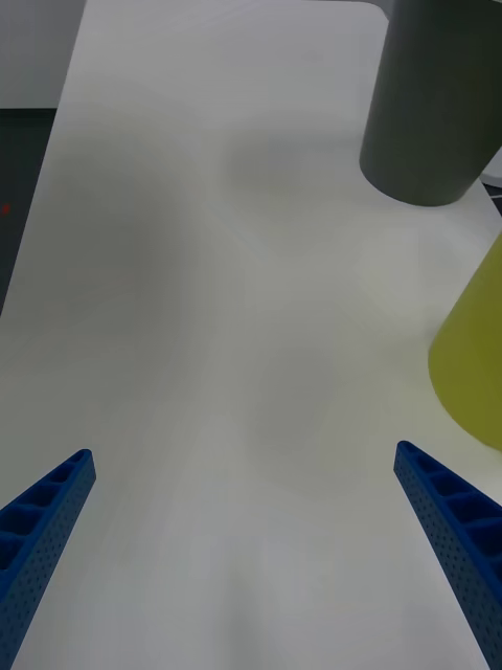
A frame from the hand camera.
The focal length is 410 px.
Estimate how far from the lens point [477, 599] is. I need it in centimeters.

11 cm

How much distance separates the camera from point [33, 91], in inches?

67 in

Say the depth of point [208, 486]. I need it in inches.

13 in

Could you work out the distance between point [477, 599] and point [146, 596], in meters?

0.25 m

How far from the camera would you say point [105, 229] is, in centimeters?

46 cm

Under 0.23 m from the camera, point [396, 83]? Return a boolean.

False

